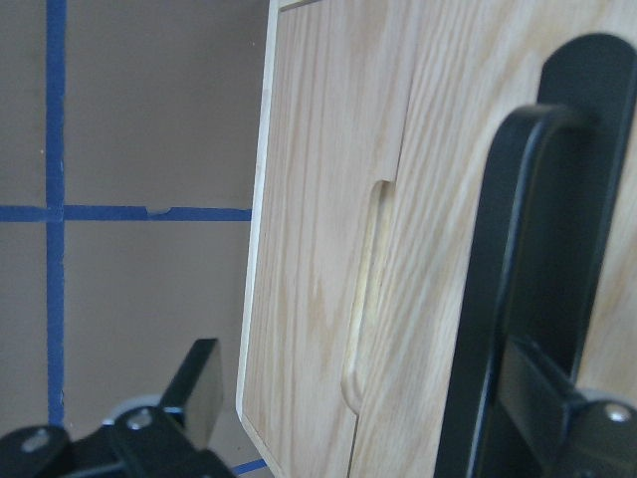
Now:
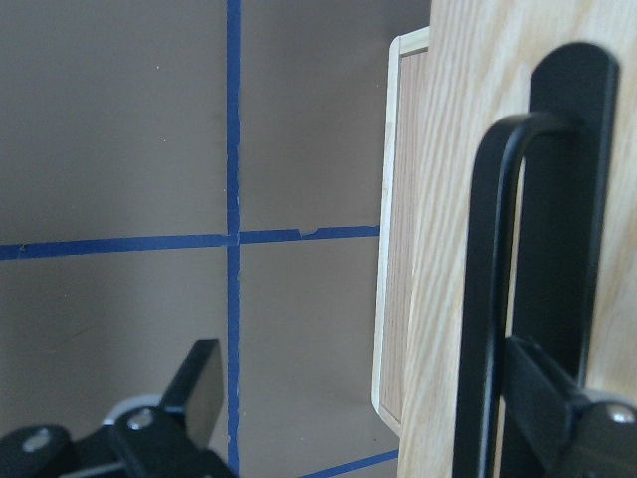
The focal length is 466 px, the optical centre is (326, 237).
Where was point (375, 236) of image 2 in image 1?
[246, 221]
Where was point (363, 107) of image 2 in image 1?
[234, 67]
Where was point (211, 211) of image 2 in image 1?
[22, 176]
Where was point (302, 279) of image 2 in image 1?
[149, 267]
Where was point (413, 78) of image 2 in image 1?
[290, 37]
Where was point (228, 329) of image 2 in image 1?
[47, 324]
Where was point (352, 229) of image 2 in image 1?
[217, 211]
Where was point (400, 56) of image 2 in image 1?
[279, 10]
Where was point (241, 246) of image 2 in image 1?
[66, 223]
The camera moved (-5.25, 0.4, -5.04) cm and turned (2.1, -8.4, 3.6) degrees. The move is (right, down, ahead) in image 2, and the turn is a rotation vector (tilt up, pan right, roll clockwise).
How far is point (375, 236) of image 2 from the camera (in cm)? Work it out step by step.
Match in image 1: (246, 221)
Lens distortion: small
Without the rotation = (246, 221) rotated by (-2.1, 8.4, -3.6) degrees = (315, 241)
Disparity in x = 315 - 375 = -60 px
Pixels from centre = 315 - 326 = -11 px
Depth = (focal length * move right - pixels from centre * move ahead) / disparity = (466 * (-5.25) - (-11) * (-5.04)) / (-60) = (-2446.5 - 55.44) / (-60) = -2501.94 / (-60) = 41.7 cm
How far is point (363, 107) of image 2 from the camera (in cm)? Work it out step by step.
Match in image 1: (234, 67)
Lens distortion: small
Without the rotation = (234, 67) rotated by (-2.1, 8.4, -3.6) degrees = (295, 93)
Disparity in x = 295 - 363 = -68 px
Pixels from centre = 295 - 326 = -31 px
Depth = (focal length * move right - pixels from centre * move ahead) / disparity = (466 * (-5.25) - (-31) * (-5.04)) / (-68) = (-2446.5 - 156.24) / (-68) = -2602.74 / (-68) = 38.3 cm
